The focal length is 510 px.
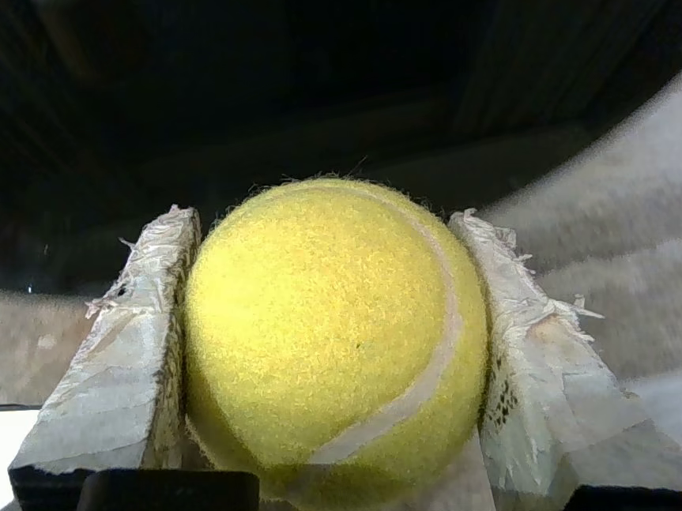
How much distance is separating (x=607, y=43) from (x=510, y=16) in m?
0.059

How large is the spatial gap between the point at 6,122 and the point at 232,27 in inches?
6.19

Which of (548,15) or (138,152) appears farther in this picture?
(548,15)

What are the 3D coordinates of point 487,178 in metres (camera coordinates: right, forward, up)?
(0.078, 0.288, 0.042)

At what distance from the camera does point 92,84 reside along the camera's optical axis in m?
0.309

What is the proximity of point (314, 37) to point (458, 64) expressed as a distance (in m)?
0.091

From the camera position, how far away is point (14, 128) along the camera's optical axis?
29.6 centimetres

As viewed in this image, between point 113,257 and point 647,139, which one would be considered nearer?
point 113,257

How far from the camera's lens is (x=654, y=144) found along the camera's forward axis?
0.798 m

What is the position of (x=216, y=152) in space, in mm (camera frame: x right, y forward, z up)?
(-74, 293, 61)

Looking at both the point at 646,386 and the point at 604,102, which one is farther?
the point at 646,386

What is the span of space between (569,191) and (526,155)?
525 mm

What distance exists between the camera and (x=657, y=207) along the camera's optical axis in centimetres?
76.1

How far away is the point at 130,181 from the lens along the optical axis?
0.932 ft

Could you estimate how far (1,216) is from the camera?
0.273 meters

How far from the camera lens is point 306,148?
0.965 ft

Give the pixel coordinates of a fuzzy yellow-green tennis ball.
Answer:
(326, 326)

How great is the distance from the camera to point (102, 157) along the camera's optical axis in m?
0.290

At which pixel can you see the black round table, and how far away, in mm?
(216, 75), 313 mm
